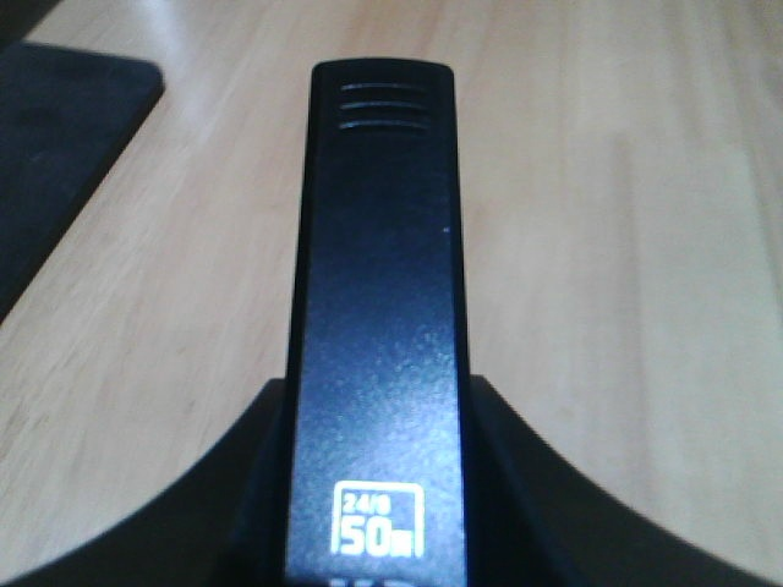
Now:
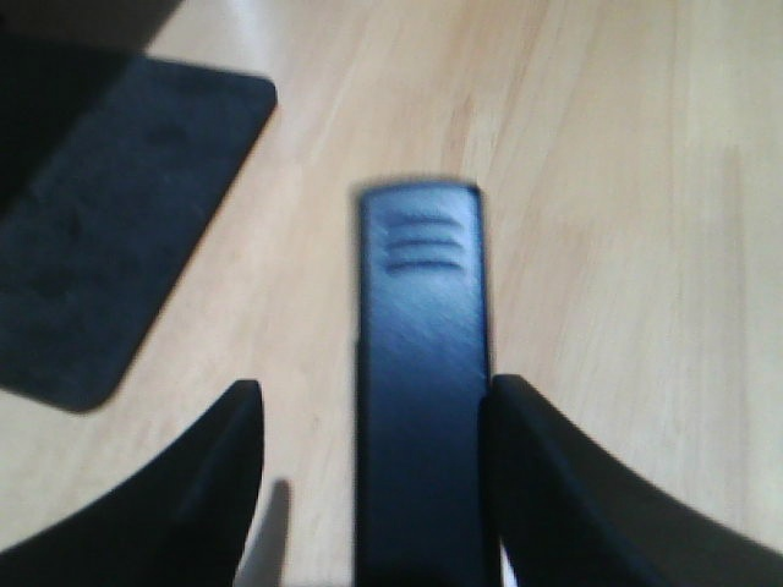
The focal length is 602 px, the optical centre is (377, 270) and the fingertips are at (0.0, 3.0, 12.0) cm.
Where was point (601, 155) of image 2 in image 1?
[496, 138]
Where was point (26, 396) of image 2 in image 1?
out of view
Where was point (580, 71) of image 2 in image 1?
[475, 62]
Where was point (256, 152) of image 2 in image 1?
[139, 135]
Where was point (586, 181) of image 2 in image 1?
[482, 161]
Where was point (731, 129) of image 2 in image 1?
[619, 114]
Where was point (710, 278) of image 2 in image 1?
[603, 251]
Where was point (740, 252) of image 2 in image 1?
[632, 226]
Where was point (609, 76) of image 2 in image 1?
[503, 67]
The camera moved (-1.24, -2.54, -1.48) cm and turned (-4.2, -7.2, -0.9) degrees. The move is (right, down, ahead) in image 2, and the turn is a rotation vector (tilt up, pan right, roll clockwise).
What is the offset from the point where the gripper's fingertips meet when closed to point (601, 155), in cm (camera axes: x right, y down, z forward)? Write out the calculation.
Same point in image 1: (496, 138)
Lens distortion: small
With the camera's turn undone = (496, 138) rotated by (4.2, 7.2, 0.9) degrees = (583, 88)
Parallax in y = 88 - 155 = -67 px
Pixels from centre = 88 - 270 = -182 px
Depth = (focal length * move down - pixels from centre * move ahead) / parallax = (602 * (-2.54) - (-182) * (-1.48)) / (-67) = (-1529.08 - 269.36) / (-67) = -1798.44 / (-67) = 26.8 cm
Right of the camera = (x - centre x) * depth / focal length = (601 - 377) * 26.8 / 602 = 10.0 cm
Down from the camera = (y - centre y) * depth / focal length = (155 - 270) * 26.8 / 602 = -5.1 cm
From the fingertips = (right, down, depth) - fingertips = (10.0, -5.1, 26.8) - (0.0, 3.0, 12.0) = (10.0, -8.1, 14.8) cm
If I closed now, would that point be between the fingertips? no
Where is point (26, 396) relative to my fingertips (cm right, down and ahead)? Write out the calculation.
Same point in image 1: out of view, so can't triangulate
Estimated depth ≈ 23.5 cm
Right of the camera = (x - centre x) * depth / focal length = (26 - 377) * 23.5 / 602 = -13.7 cm
Down from the camera = (y - centre y) * depth / focal length = (396 - 270) * 23.5 / 602 = 4.9 cm
From the fingertips = (right, down, depth) - fingertips = (-13.7, 4.9, 23.5) - (0.0, 3.0, 12.0) = (-13.7, 1.9, 11.5) cm
If I closed now, would that point be between the fingertips? no
